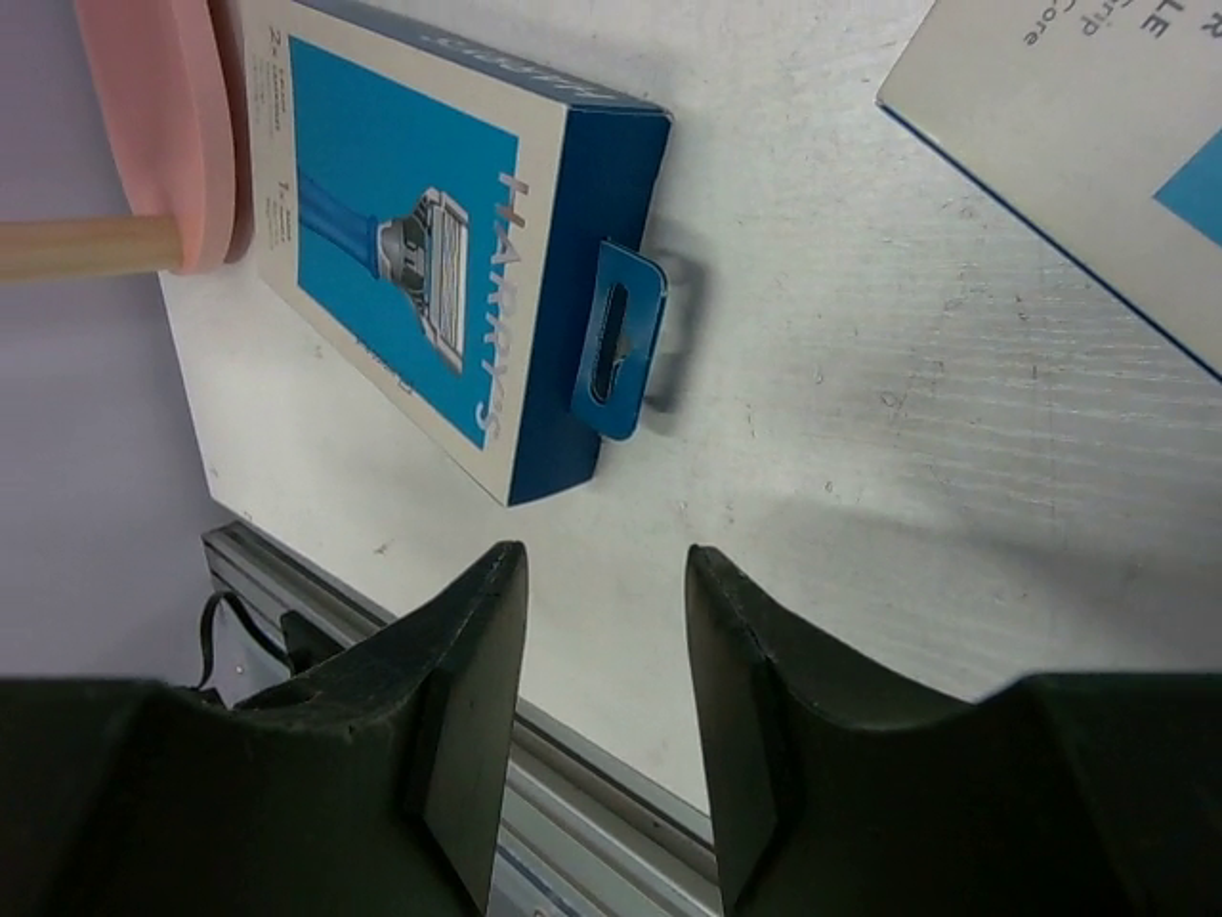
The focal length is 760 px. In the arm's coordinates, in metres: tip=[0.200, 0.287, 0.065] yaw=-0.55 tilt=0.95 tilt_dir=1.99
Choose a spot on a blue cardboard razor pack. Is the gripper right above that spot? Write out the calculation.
Blue cardboard razor pack: at (455, 190)
Going straight down, the gripper lands at: (782, 469)
Error right in the image: about -0.088 m
Error up in the image: about 0.063 m
Image right, in the arm's axes = (cos(yaw), sin(yaw)) = (cos(-0.55), sin(-0.55)) = (0.853, -0.523)
Image up, in the arm's axes = (-sin(yaw), cos(yaw)) = (0.523, 0.853)
Move = error right * image right + error up * image up = -0.088 * (0.853, -0.523) + 0.063 * (0.523, 0.853) = (-0.042, 0.100) m
Goal = tip + move = (0.200, 0.287) + (-0.042, 0.100) = (0.158, 0.387) m
Distance to move = sqrt((-0.042)^2 + 0.100^2) = 0.108 m
Lined up (within 0.02 m)? 0.108 >= 0.02, so no
